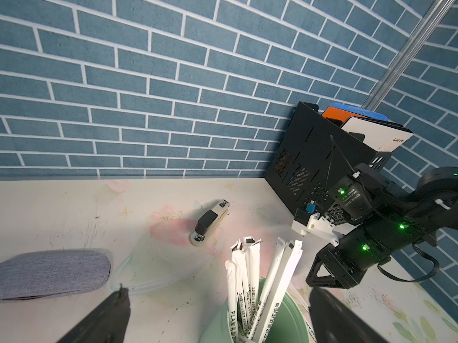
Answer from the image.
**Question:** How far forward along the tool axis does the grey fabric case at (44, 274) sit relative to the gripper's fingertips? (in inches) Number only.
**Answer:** 6

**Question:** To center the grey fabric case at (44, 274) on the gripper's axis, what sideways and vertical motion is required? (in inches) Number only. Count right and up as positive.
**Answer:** [-11, -7]

